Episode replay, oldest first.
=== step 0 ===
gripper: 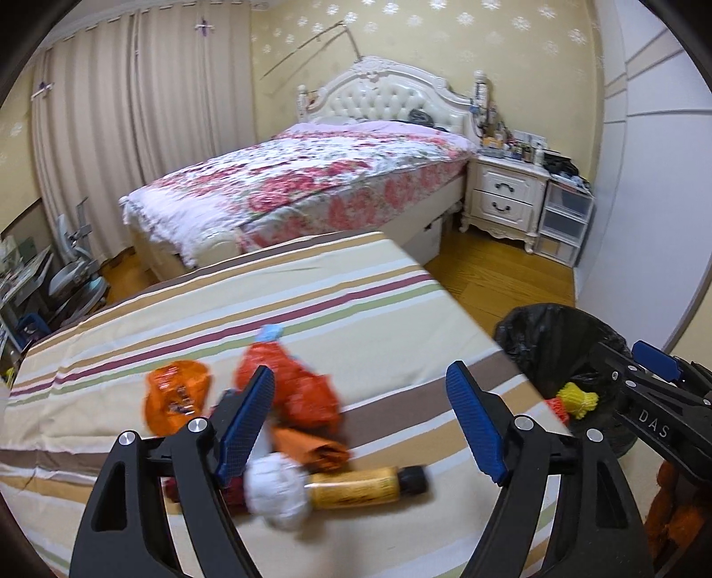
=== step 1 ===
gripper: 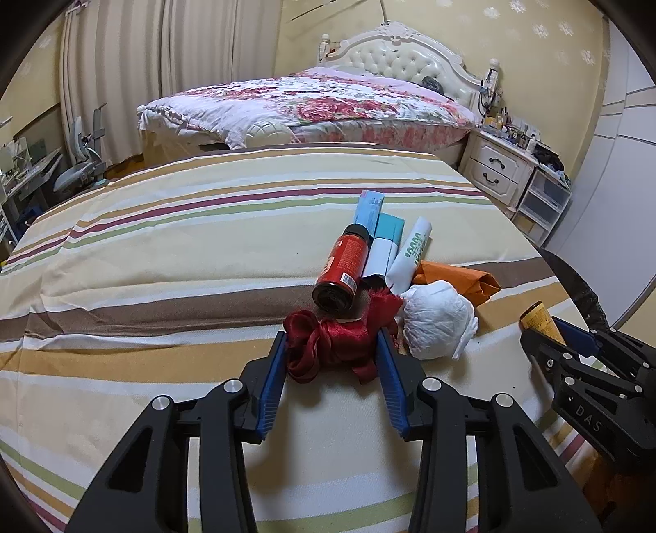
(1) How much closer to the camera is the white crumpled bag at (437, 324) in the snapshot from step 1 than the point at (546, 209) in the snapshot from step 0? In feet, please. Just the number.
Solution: 4.0
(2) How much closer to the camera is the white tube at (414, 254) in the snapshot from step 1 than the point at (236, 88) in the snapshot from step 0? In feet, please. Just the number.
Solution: 6.3
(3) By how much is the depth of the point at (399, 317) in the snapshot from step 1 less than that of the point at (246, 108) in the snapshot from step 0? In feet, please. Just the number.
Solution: 7.1
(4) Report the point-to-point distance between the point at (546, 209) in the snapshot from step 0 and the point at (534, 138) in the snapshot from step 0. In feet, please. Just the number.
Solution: 1.9
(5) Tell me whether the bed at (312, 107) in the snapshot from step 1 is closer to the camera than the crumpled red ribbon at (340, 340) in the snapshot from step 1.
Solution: no
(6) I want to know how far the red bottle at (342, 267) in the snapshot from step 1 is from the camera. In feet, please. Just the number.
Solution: 0.5
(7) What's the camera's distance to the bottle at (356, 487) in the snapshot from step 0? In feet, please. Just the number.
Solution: 0.4
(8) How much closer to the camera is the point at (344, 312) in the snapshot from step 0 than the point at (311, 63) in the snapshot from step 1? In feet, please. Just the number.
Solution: 6.1
